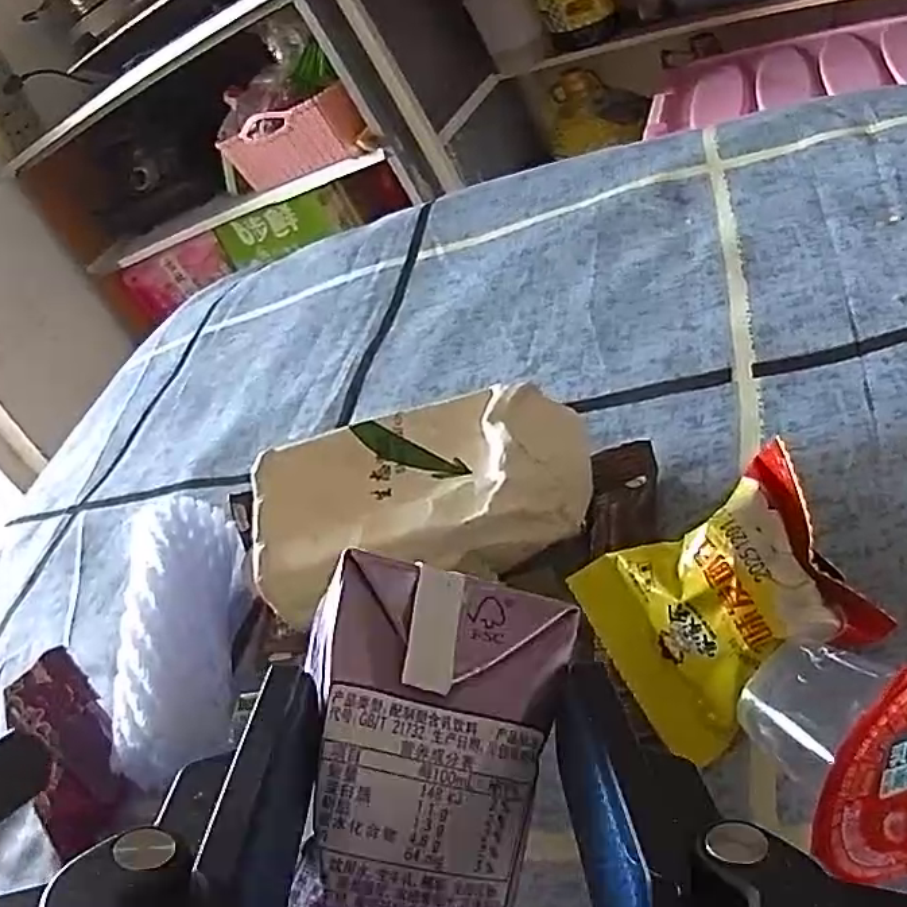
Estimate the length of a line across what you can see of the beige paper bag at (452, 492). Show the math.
Actual size ≈ 9.6 cm
Edge pixels: (250, 548), (591, 455)
Size in pixels = sqrt((591 - 250)^2 + (548 - 455)^2) = 353 px
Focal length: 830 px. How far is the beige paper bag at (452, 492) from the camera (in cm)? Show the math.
Depth = focal length * actual size / size in pixels = 830 * 9.6 / 353 = 22.6 cm
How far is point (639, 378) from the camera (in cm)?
27.8
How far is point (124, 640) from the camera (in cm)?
24.4
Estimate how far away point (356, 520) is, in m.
0.22
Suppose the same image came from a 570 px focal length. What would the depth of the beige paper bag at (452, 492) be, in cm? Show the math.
Depth = focal length * actual size / size in pixels = 570 * 9.6 / 353 = 15.5 cm
